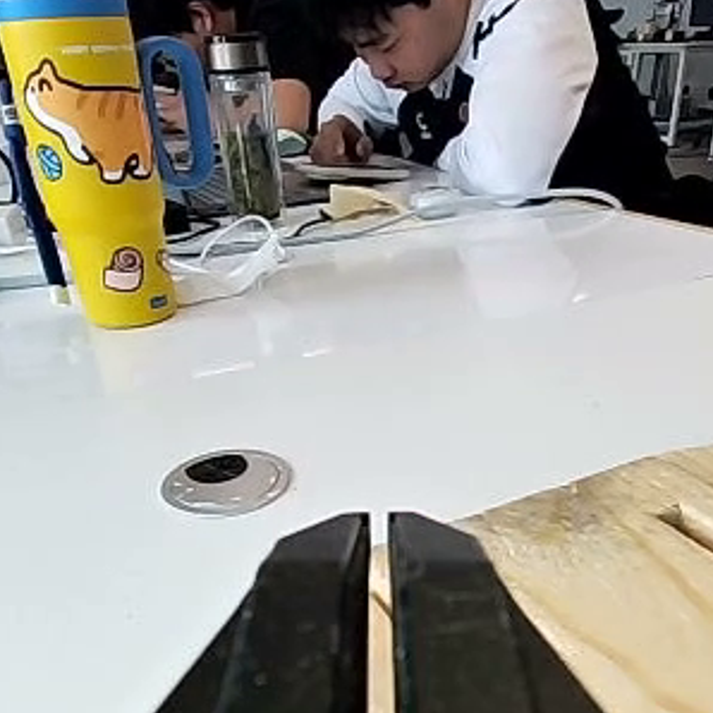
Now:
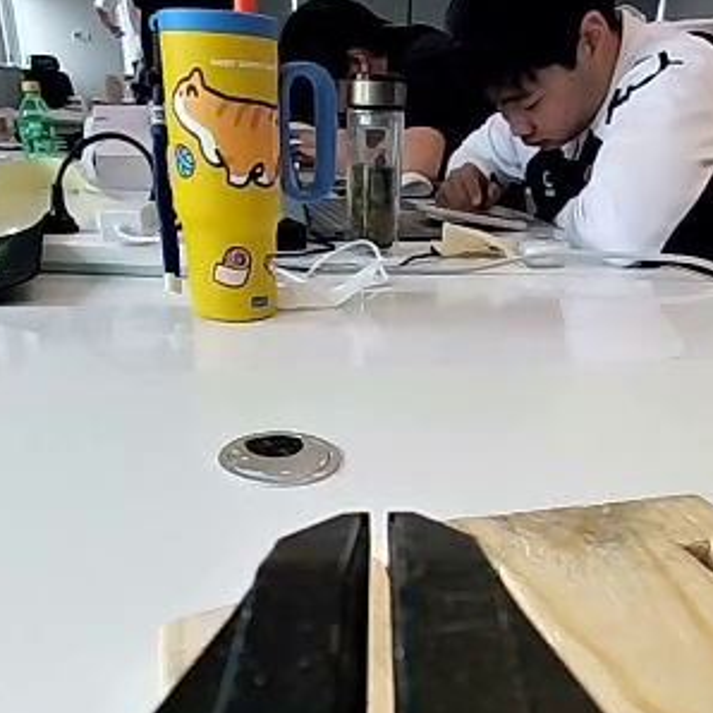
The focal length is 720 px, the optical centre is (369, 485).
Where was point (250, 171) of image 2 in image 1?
[123, 164]
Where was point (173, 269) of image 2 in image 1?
[57, 279]
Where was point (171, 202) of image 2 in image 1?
[42, 209]
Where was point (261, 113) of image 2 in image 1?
[126, 99]
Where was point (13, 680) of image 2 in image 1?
out of view
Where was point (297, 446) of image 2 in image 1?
[241, 465]
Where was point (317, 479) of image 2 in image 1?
[270, 500]
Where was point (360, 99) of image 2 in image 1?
[220, 64]
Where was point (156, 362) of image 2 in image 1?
[64, 389]
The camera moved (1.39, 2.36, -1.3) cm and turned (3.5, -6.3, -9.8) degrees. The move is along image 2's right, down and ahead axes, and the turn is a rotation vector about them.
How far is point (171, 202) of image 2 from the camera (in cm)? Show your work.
Match in image 1: (42, 209)
Lens distortion: small
With the camera's turn undone = (42, 209) rotated by (-3.5, 6.3, 9.8) degrees = (183, 226)
Parallax in y = 226 - 202 = 24 px
Pixels from centre = 226 - 485 = -259 px
Depth = (focal length * move down - pixels from centre * move ahead) / parallax = (720 * 2.36 - (-259) * (-1.3)) / 24 = (1699.2 - 336.7) / 24 = 1362.5 / 24 = 56.8 cm
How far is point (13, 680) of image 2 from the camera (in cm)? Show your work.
Match in image 1: out of view, so can't triangulate
Depth ≈ 21.5 cm
